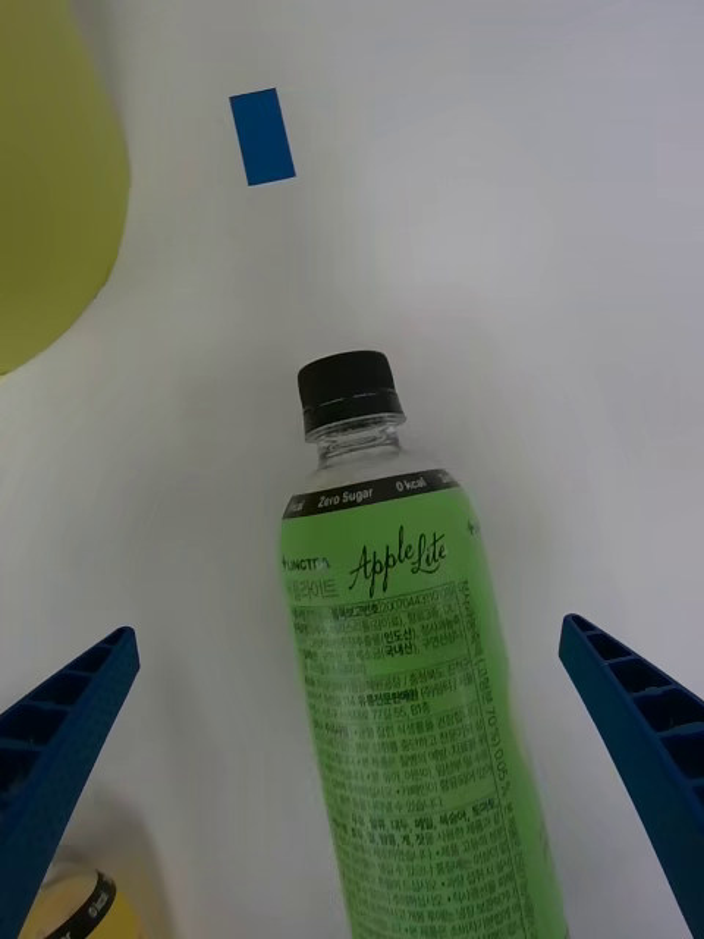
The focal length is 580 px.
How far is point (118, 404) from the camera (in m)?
0.215
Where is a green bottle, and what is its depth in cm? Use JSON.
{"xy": [404, 690], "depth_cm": 14.7}
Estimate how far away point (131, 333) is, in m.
0.217
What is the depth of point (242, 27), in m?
0.228
